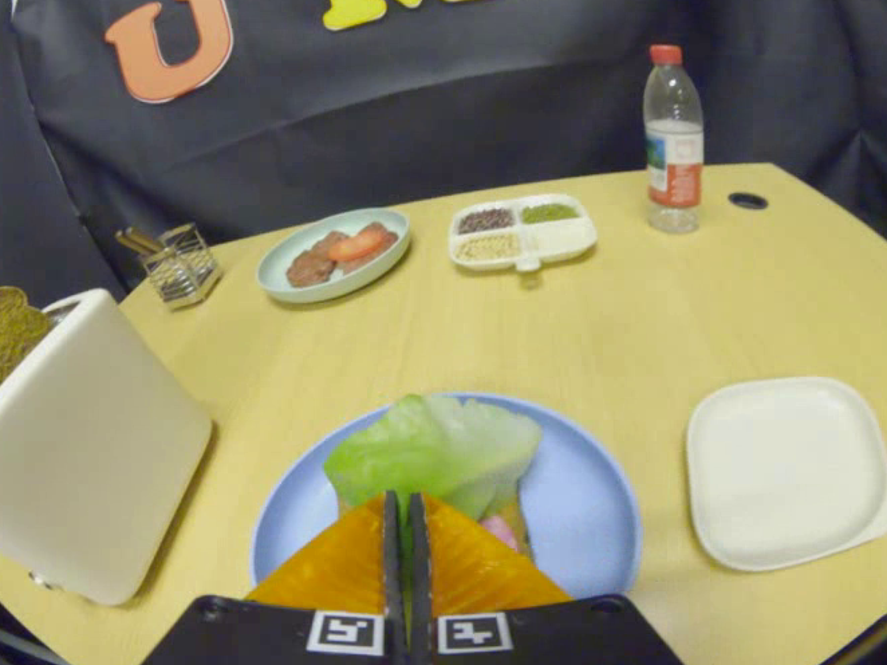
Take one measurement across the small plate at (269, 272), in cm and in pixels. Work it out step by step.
True span ≈ 21.1 cm
Edges: (261, 286), (409, 226)
Span in pixels = √((409 - 261)² + (286 - 226)²) = 160 px
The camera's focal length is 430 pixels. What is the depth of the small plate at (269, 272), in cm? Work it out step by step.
Distance = focal length × true span / span in pixels = 430 × 21.1 / 160 = 56.7 cm
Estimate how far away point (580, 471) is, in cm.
21.0
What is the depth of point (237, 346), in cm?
44.1
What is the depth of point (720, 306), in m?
0.314
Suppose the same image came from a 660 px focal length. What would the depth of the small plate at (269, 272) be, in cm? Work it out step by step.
Distance = focal length × true span / span in pixels = 660 × 21.1 / 160 = 87.0 cm
